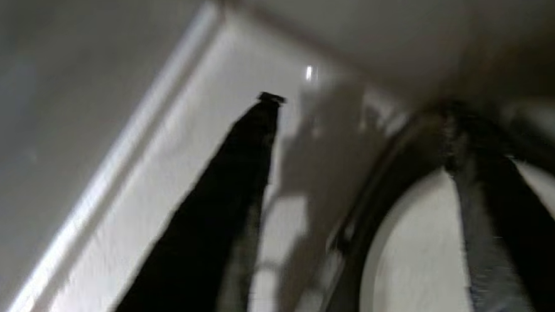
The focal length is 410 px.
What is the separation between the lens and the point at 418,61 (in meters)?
0.41

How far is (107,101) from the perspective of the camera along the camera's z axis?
0.34 meters

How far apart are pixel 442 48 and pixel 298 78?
0.17m

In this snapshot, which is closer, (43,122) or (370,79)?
(43,122)

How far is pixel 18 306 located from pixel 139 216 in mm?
121

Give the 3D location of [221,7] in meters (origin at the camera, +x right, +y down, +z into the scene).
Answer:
(-0.062, -0.170, 0.471)

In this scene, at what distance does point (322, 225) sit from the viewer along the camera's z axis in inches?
17.87

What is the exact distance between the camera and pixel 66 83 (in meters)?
0.28

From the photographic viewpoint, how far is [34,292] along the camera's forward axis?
37.2 centimetres

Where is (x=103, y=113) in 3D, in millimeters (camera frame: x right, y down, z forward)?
(-140, -35, 346)

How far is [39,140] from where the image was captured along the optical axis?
0.28 m

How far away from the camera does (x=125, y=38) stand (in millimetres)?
323

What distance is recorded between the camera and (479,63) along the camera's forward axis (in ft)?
1.20

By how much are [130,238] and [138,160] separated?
0.261 feet

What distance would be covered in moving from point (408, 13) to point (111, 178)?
0.32 meters

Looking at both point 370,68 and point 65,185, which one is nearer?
point 65,185

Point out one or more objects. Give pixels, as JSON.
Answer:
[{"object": "pot", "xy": [412, 279]}]
